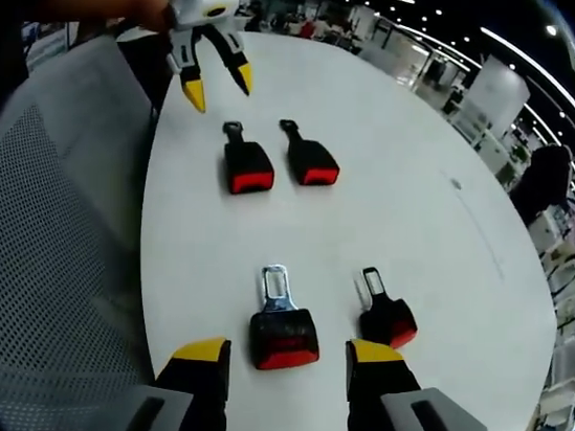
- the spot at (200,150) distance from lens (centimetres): 28.7
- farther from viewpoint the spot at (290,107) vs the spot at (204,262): spot at (290,107)
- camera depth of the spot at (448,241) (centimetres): 30.5
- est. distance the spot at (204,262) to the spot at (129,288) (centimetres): 8.6
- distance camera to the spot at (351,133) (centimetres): 41.1
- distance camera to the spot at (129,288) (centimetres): 17.0
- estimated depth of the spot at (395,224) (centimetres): 28.8
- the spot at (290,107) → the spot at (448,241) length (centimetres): 39.0
